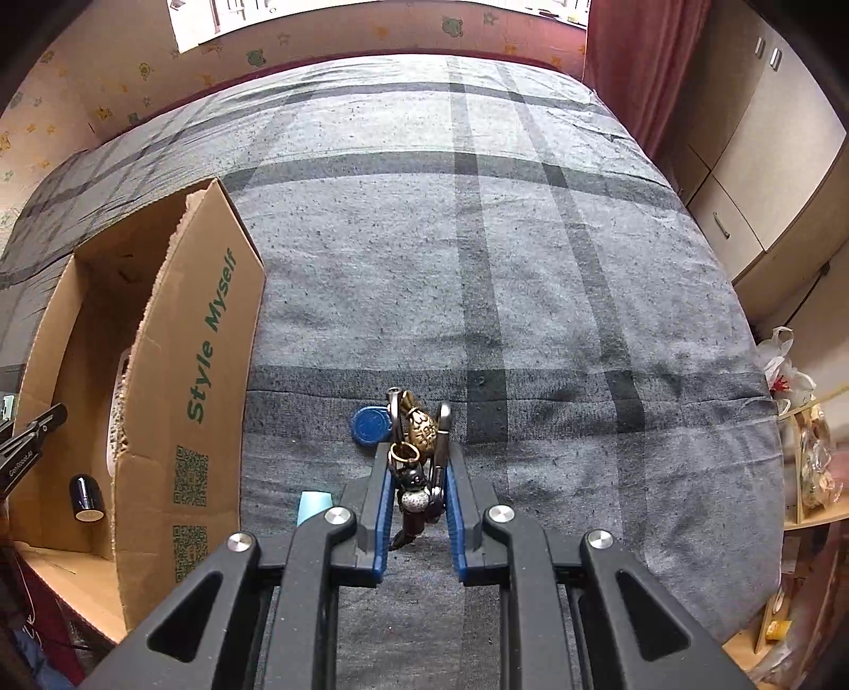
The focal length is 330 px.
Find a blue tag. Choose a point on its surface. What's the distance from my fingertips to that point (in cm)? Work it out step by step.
Where the fingertips would meet: pixel (421, 458), depth ≈ 12.9 cm
Blue tag: pixel (370, 422), depth ≈ 21.5 cm
Ahead = object depth − fingertip depth = 21.5 − 12.9 = 8.6 cm
Right of the fingertips ≈ -3.4 cm
Down from the fingertips ≈ 0.0 cm
Total distance = √(ahead² + right² + down²) = √(8.6² + (-3.4)² + 0.0²) = 9.2 cm
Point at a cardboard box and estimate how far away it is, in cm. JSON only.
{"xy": [178, 298], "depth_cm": 14.5}
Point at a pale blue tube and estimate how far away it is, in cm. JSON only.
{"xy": [313, 501], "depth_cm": 18.3}
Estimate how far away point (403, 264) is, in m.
0.273
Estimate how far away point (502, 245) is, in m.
0.282
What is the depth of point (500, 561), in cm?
6.5
